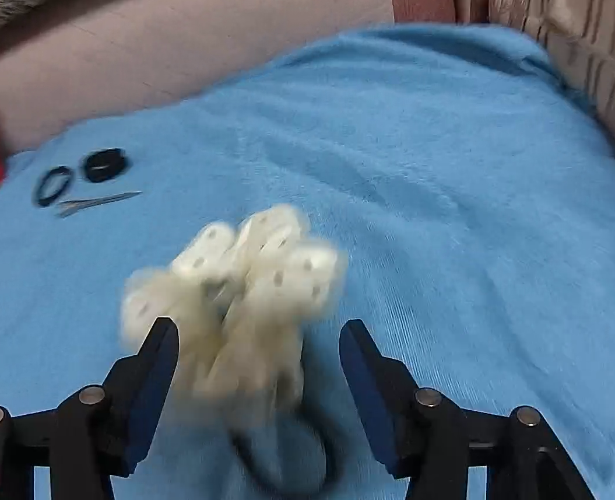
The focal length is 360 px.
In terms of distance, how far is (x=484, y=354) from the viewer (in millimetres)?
167

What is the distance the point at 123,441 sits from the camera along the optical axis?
0.063 meters

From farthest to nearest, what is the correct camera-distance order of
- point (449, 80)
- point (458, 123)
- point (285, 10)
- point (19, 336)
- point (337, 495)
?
point (285, 10)
point (449, 80)
point (458, 123)
point (19, 336)
point (337, 495)

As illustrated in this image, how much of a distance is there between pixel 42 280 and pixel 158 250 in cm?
10.7

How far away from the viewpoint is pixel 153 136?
319 mm

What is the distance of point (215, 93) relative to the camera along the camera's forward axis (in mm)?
359

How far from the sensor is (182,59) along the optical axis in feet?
1.172

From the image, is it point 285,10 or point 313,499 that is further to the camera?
point 285,10

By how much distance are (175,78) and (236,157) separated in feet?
0.626

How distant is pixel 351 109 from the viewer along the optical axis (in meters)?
0.293

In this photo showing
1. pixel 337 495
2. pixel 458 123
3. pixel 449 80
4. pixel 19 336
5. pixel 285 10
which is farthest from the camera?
pixel 285 10

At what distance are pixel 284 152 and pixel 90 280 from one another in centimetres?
17.5

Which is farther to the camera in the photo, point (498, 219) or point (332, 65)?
point (332, 65)

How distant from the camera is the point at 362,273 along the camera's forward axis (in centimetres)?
20.2

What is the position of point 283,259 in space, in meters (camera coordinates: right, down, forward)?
(-0.011, 0.005, 0.162)

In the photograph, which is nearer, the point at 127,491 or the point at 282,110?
the point at 127,491

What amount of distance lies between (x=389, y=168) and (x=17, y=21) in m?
0.476

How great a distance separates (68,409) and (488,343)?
0.608ft

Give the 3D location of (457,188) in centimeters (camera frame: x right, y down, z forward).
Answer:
(10.0, -3.9, 22.0)

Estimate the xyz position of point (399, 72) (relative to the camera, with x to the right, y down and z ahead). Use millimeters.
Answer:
(96, -174, 319)

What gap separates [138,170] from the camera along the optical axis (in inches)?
11.33

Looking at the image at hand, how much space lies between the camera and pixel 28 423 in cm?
6.0

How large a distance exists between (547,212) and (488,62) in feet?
0.663
